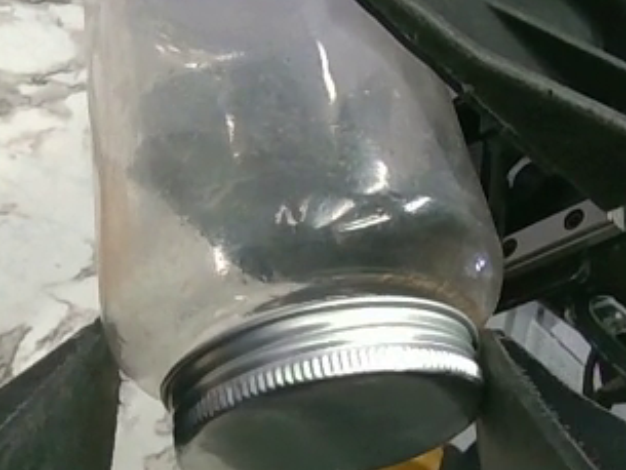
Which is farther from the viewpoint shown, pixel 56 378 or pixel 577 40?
pixel 577 40

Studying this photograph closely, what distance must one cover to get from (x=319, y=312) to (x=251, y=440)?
24 millimetres

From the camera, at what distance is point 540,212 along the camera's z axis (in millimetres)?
213

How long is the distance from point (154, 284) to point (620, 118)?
0.095 metres

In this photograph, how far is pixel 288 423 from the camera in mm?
121

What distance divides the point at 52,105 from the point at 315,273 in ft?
1.295

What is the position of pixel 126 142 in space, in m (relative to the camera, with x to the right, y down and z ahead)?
(-0.031, -0.016, 0.137)

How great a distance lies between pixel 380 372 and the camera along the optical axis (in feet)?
0.370

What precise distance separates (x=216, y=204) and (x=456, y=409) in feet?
0.165

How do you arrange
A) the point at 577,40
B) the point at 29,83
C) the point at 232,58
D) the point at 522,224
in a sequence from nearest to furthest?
1. the point at 232,58
2. the point at 577,40
3. the point at 522,224
4. the point at 29,83

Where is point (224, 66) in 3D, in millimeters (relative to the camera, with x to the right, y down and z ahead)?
(-14, -28, 134)

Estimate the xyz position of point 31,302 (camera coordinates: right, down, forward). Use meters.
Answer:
(-0.136, 0.033, 0.393)

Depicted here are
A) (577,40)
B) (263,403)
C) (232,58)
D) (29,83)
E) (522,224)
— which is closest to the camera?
(263,403)

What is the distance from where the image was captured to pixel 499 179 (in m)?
0.219

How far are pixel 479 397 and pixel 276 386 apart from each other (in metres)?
0.036

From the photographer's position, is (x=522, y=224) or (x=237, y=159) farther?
(x=522, y=224)

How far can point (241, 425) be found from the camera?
119 mm

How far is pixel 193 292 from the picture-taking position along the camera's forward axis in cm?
12.3

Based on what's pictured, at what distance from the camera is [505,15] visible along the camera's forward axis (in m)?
0.161

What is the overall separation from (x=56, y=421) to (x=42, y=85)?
0.407 meters

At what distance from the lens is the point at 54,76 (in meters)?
0.490

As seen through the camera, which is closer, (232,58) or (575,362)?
(232,58)

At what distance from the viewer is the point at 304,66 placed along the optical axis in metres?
0.133
